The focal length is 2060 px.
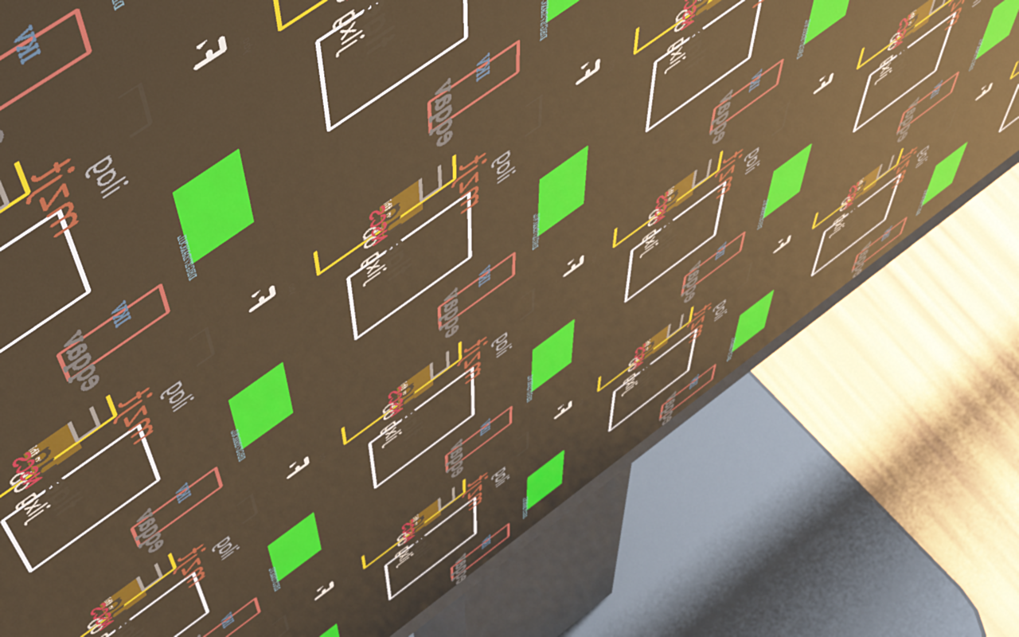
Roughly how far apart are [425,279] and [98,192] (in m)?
0.09

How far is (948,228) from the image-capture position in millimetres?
681

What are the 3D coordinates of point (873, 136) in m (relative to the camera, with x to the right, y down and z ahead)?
(0.076, -0.038, 0.431)

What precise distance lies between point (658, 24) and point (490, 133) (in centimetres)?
3.4

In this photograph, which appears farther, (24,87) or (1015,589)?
(1015,589)

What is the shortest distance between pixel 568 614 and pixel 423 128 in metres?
0.33

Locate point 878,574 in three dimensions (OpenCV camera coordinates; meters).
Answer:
(0.110, 0.077, 0.615)

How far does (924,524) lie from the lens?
0.63 m

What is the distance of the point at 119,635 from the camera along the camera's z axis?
351 mm

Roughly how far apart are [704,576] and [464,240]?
307 millimetres

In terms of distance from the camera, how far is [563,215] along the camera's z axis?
1.144 feet

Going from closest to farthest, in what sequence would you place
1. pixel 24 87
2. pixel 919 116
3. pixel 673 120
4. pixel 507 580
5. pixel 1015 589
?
pixel 24 87 < pixel 673 120 < pixel 919 116 < pixel 507 580 < pixel 1015 589

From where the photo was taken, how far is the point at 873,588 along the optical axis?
2.012 ft

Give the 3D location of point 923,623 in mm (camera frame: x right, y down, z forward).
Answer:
(122, 90, 608)

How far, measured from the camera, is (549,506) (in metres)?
0.47

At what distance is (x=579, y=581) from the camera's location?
22.69 inches

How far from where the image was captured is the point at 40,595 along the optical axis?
0.32 meters

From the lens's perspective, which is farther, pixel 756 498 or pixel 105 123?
pixel 756 498

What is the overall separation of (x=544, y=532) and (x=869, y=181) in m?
0.13

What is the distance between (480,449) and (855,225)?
115 millimetres

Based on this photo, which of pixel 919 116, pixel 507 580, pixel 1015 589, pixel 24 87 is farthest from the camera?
pixel 1015 589

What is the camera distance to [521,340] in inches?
14.90

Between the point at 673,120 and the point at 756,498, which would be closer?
the point at 673,120
